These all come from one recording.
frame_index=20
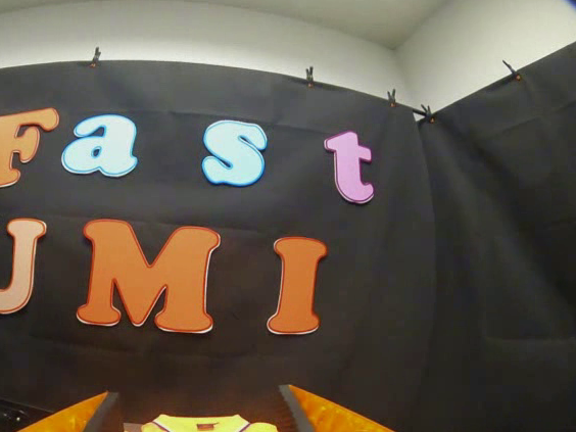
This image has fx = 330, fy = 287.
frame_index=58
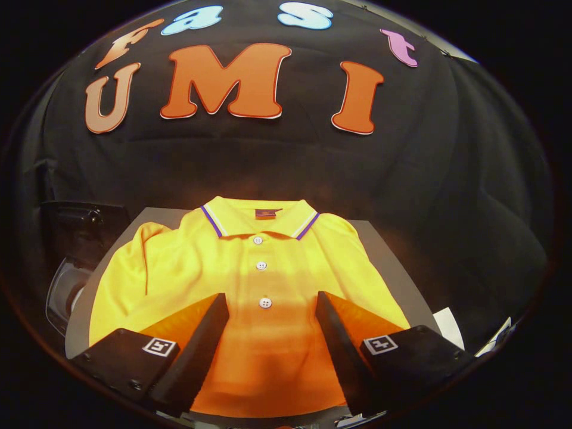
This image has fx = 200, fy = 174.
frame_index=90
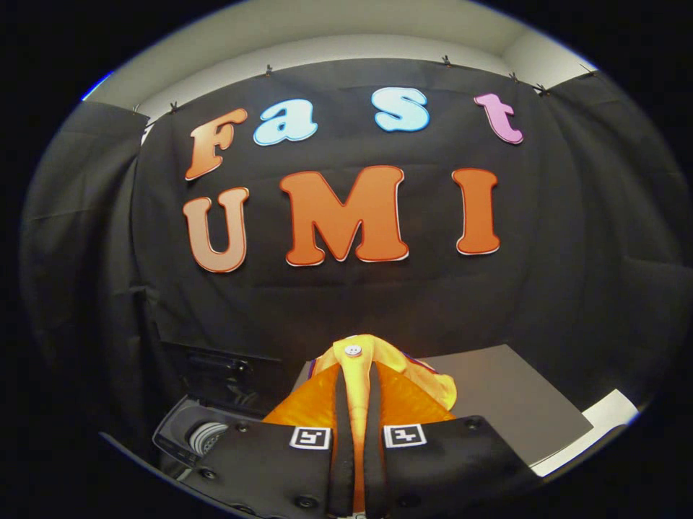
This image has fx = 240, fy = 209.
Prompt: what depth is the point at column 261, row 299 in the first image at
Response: Roughly 0.887 m

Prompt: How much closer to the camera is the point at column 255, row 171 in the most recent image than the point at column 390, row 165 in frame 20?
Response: 0.551 m

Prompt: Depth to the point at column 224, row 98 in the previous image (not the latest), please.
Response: Roughly 0.445 m

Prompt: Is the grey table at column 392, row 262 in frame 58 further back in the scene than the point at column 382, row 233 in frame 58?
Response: No

